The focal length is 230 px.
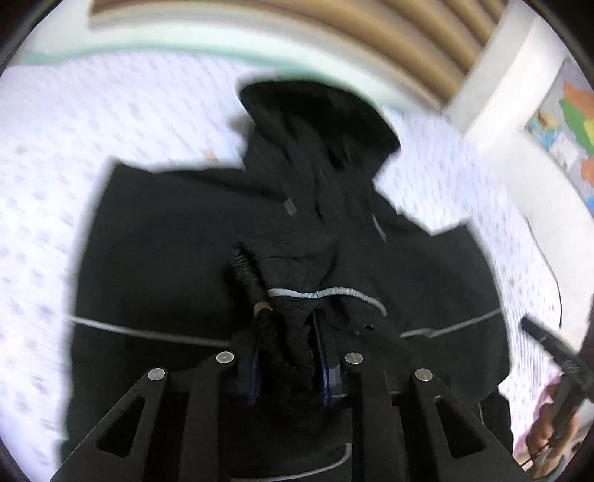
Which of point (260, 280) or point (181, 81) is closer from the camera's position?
point (260, 280)

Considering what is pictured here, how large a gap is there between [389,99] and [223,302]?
0.925 meters

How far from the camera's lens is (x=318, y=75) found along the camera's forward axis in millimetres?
586

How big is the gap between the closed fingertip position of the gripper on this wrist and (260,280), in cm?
3.1

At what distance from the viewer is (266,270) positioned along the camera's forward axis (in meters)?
0.149

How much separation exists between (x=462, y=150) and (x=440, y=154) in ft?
0.374

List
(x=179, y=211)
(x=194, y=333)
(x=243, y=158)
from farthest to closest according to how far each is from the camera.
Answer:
(x=243, y=158) → (x=179, y=211) → (x=194, y=333)

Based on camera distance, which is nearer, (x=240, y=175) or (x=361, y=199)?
(x=240, y=175)

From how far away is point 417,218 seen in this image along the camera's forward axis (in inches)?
15.62

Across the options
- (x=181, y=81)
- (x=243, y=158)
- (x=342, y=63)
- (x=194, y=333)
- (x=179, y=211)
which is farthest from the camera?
(x=342, y=63)

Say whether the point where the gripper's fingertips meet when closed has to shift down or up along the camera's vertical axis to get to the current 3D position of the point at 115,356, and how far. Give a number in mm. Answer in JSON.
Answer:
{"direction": "down", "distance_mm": 35}

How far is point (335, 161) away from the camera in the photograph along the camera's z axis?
287 millimetres

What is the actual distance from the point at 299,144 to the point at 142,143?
20.5 cm

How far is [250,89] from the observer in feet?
0.871

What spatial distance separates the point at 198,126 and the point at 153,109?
0.303ft

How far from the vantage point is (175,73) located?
1.101ft

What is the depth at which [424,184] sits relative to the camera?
49.8 centimetres

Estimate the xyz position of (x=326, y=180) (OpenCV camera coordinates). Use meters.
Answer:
(0.040, -0.086, 0.261)

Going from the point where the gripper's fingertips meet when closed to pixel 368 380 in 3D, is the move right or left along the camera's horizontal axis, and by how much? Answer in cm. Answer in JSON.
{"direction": "right", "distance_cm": 2.5}

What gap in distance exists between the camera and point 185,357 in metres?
0.124

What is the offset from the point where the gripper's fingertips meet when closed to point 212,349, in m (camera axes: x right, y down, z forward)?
(-0.053, 0.028, 0.003)

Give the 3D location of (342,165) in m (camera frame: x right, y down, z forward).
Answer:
(0.065, -0.115, 0.283)

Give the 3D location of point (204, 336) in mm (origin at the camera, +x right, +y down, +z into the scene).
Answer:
(-60, 56, 137)

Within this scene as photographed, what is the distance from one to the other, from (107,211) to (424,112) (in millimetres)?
1048

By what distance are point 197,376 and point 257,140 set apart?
0.288 m

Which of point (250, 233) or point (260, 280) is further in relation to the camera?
point (250, 233)

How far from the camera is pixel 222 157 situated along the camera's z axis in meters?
0.260
